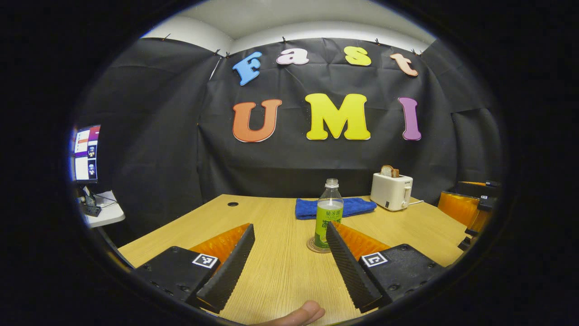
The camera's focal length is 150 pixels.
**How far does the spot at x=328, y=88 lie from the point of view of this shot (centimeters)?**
~63 cm.

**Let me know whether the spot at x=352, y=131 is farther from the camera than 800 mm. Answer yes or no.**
No.

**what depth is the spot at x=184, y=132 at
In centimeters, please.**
~62 cm.

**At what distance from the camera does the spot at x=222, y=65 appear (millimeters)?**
~738 mm.

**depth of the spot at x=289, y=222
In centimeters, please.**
~43 cm.

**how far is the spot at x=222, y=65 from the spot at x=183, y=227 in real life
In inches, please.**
~45 in.

